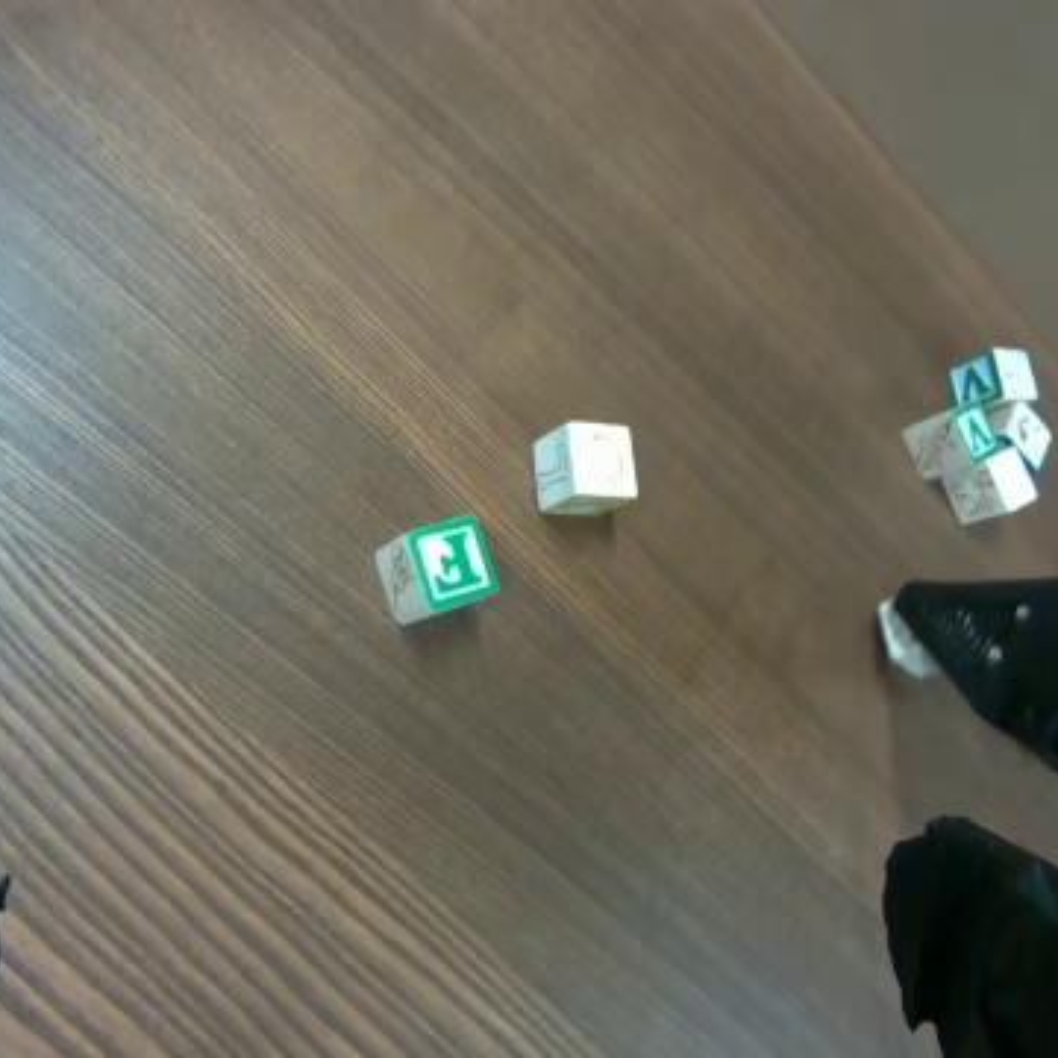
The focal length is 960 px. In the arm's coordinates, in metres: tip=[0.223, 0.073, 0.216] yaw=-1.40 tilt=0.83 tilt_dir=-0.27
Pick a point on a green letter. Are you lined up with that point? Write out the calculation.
Green letter: pixel (448, 571)
Spot straight below the gripper: (130, 820)
Error right in the image ≈ 0.095 m
Error up in the image ≈ 0.084 m
Image right, in the arm's axes = (cos(yaw), sin(yaw)) = (cos(-1.40), sin(-1.40)) = (0.170, -0.985)
Image up, in the arm's axes = (-sin(yaw), cos(yaw)) = (0.985, 0.170)
Move = error right × image right + error up × image up = 0.095 × (0.170, -0.985) + 0.084 × (0.985, 0.170) = (0.099, -0.079) m
New position = tip + move = (0.223, 0.073) + (0.099, -0.079) = (0.322, -0.006) m
Distance to move = √(0.099² + (-0.079)²) = 0.127 m
Lined up (within 0.02 m)? 0.127 ≥ 0.02, so no
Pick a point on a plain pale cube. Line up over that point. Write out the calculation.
Plain pale cube: pixel (586, 465)
Spot straight below the gripper: (130, 820)
Error right in the image ≈ 0.154 m
Error up in the image ≈ 0.133 m
Image right, in the arm's axes = (cos(yaw), sin(yaw)) = (cos(-1.40), sin(-1.40)) = (0.170, -0.985)
Image up, in the arm's axes = (-sin(yaw), cos(yaw)) = (0.985, 0.170)
Move = error right × image right + error up × image up = 0.154 × (0.170, -0.985) + 0.133 × (0.985, 0.170) = (0.157, -0.129) m
New position = tip + move = (0.223, 0.073) + (0.157, -0.129) = (0.380, -0.056) m
Distance to move = √(0.157² + (-0.129)²) = 0.203 m
Lined up before the move (within 0.02 m)? 0.203 ≥ 0.02, so no
